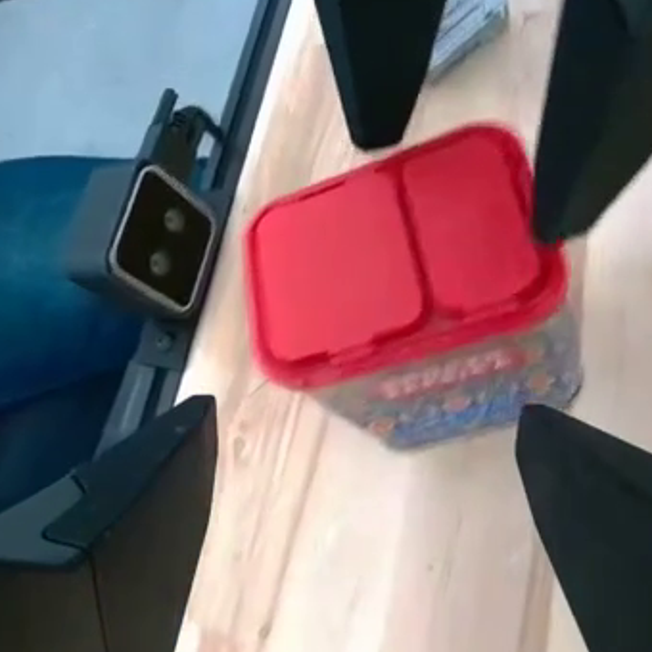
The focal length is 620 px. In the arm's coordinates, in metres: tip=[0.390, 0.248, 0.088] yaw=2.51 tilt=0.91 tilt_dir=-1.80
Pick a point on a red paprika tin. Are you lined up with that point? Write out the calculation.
Red paprika tin: at (415, 325)
Where the gripper would land, going straight down: (485, 503)
Gap right in the image ≈ 0.007 m, ignoring height (the point only appears left of the landing spot because of the viewpoint)
Gap up in the image ≈ 0.020 m
Image right, in the arm's axes = (cos(yaw), sin(yaw)) = (cos(2.51), sin(2.51)) = (-0.807, 0.590)
Image up, in the arm's axes = (-sin(yaw), cos(yaw)) = (-0.590, -0.807)
Move = gap right × image right + gap up × image up = 0.007 × (-0.807, 0.590) + 0.020 × (-0.590, -0.807) = (-0.017, -0.012) m
Target = tip + move = (0.390, 0.248) + (-0.017, -0.012) = (0.373, 0.236) m
Length of the move = √((-0.017)² + (-0.012)²) = 0.021 m
Lined up (within 0.02 m)? 0.021 ≥ 0.02, so no
